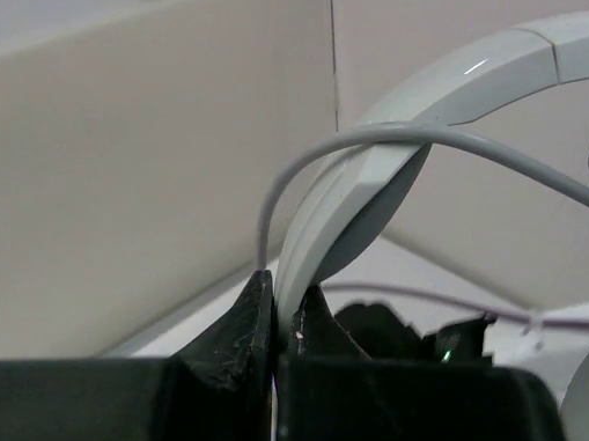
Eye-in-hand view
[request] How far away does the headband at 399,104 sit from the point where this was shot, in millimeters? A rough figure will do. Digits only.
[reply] 98
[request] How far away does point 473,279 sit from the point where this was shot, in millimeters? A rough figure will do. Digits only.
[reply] 911
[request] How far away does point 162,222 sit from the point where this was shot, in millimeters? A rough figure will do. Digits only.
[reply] 800
